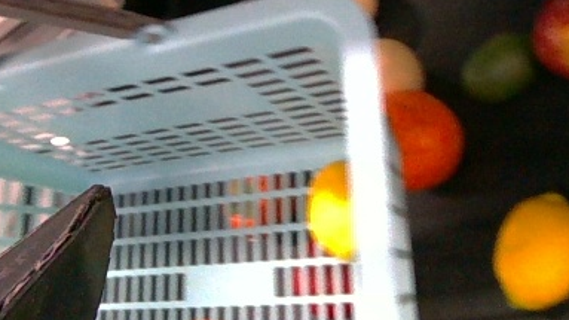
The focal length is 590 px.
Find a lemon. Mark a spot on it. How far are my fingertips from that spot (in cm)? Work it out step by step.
Where the fingertips would meet: at (361, 210), depth ≈ 10.0 cm
Lemon: at (333, 209), depth ≈ 44.6 cm
Forward = object depth - fingertip depth = 44.6 - 10.0 = 34.6 cm
Right of the fingertips ≈ 0.6 cm
Down from the fingertips ≈ 7.7 cm
Distance = √(forward² + right² + down²) = √(34.6² + 0.6² + 7.7²) = 35.5 cm
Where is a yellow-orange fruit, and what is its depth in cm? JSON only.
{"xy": [544, 249], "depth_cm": 45.0}
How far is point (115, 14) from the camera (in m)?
0.325
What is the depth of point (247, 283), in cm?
49.5
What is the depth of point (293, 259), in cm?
48.1
